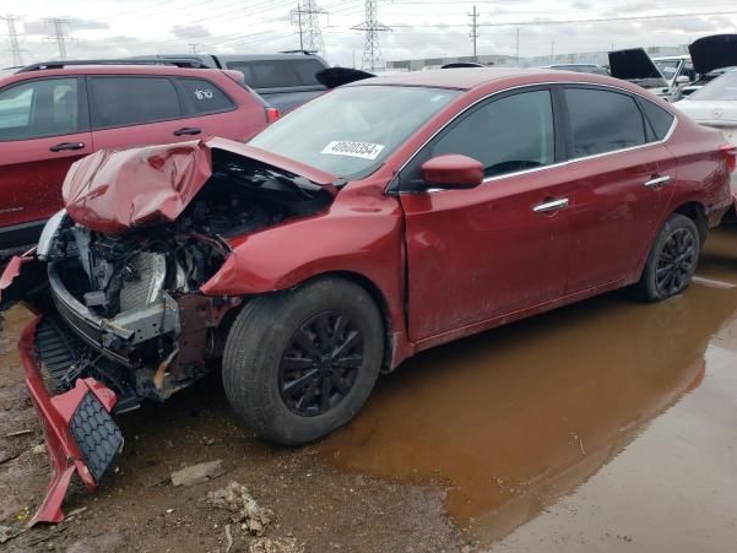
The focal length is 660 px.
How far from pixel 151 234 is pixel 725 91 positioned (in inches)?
252

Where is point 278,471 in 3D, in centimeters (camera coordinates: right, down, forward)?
(-40, 87, 295)

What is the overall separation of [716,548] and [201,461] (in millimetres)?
2143

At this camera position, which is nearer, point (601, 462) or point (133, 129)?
point (601, 462)

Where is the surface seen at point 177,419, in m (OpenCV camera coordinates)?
(-0.98, 0.74, 3.41)

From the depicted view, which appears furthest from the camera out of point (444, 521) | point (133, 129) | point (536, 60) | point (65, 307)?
point (536, 60)

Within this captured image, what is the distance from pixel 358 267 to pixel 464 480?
1046 mm

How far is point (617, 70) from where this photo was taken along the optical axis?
31.7 feet

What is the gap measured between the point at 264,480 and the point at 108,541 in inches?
26.0

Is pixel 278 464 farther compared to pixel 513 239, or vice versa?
pixel 513 239

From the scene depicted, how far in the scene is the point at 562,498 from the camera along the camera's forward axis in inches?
110

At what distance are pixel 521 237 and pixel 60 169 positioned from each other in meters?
3.91

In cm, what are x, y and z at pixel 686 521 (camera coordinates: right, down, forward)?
(125, 97, 264)

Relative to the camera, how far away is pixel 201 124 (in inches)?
247

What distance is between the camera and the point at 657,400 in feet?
11.8

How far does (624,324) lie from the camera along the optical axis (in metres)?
4.57

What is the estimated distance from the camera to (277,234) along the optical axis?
289 cm

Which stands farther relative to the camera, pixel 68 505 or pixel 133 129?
pixel 133 129

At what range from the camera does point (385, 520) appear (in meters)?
2.64

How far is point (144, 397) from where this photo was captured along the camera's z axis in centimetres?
298

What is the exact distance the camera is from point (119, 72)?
19.6ft

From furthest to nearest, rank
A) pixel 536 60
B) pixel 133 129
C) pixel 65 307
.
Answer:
pixel 536 60
pixel 133 129
pixel 65 307

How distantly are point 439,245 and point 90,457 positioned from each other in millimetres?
1842
